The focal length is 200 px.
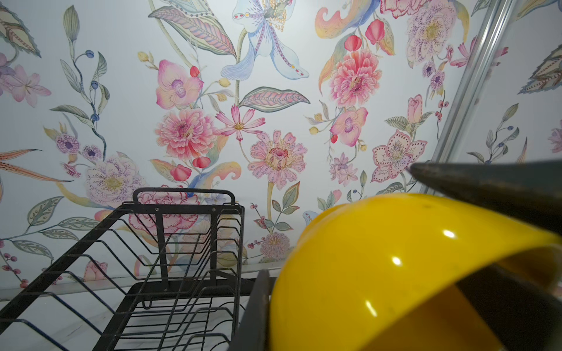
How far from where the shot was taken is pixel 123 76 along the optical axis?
37.2 cm

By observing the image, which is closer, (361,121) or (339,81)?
(339,81)

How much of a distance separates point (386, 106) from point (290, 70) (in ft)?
0.892

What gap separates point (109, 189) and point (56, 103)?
175mm

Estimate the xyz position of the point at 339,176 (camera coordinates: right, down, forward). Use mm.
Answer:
(174, 15, 565)

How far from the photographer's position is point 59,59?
1.123 feet

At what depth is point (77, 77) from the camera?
357 millimetres

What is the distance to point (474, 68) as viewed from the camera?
1.630ft

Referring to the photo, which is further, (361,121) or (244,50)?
(361,121)

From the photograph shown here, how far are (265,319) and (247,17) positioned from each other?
0.458m

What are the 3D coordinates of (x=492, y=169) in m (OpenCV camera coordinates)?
(0.067, 0.000, 0.062)

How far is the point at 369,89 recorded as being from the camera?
48.7cm

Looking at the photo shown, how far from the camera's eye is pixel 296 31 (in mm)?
411

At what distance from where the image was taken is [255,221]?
55.6 centimetres

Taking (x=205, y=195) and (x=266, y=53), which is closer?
(x=266, y=53)

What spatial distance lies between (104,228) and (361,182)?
584 millimetres

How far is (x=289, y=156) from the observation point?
50.9 centimetres
